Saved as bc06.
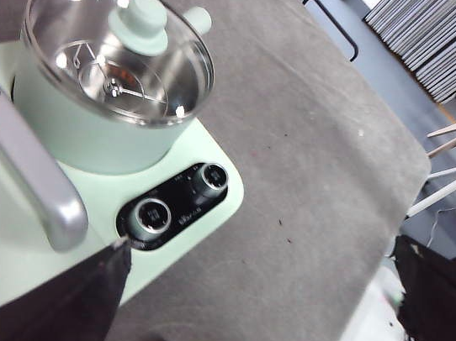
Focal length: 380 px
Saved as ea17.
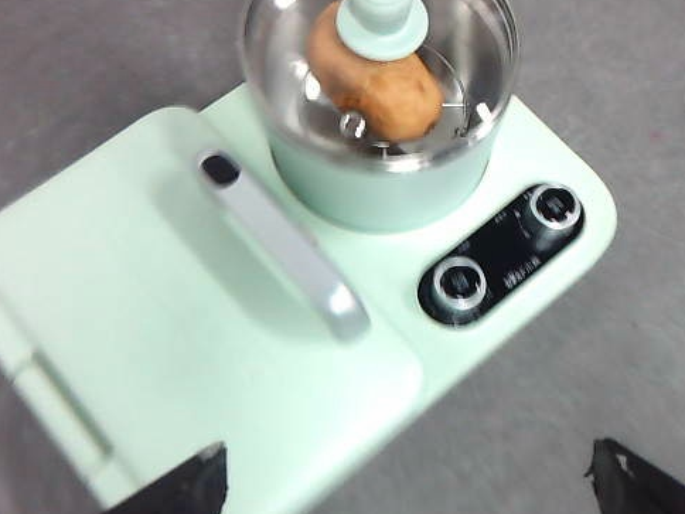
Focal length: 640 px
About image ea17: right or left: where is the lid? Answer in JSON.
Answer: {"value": "right"}
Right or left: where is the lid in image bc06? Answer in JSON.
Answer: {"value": "left"}
